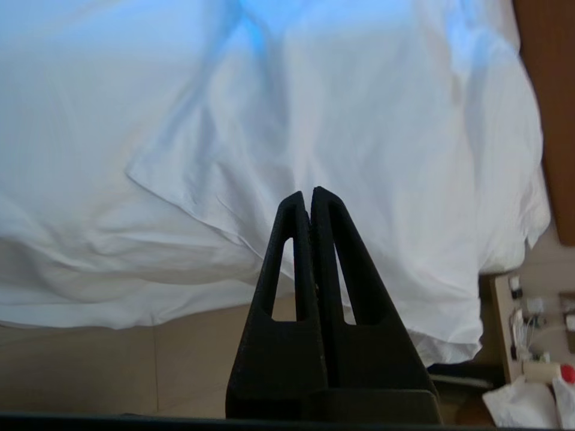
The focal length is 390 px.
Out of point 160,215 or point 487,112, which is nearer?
point 160,215

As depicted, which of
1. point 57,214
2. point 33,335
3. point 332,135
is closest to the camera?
point 57,214

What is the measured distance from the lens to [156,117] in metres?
0.288

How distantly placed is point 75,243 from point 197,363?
2.570 feet

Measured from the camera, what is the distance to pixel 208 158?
302 millimetres

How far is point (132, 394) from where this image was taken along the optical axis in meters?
0.819

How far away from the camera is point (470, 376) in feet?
4.348

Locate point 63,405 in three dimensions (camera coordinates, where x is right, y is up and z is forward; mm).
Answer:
(-424, -360, 715)

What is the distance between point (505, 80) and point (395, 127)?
636mm

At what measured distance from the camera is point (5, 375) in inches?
25.41

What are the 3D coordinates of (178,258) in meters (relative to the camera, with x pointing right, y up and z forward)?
(-0.093, -0.036, 0.330)

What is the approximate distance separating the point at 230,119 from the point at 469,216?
0.414 metres

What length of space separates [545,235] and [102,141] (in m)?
1.441

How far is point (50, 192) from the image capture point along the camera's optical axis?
9.73 inches

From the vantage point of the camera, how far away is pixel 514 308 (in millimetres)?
1320

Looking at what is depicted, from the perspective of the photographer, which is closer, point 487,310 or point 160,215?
point 160,215

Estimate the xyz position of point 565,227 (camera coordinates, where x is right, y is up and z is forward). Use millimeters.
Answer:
(894, -38, 1278)

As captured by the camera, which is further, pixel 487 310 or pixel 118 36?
pixel 487 310

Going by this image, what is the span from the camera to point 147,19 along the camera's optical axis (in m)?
0.291

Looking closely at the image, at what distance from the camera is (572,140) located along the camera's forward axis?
1247 mm

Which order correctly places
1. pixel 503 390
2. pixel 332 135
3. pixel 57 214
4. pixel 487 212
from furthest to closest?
pixel 503 390, pixel 487 212, pixel 332 135, pixel 57 214

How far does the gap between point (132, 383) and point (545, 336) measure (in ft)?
4.303

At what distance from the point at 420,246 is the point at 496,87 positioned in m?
0.601
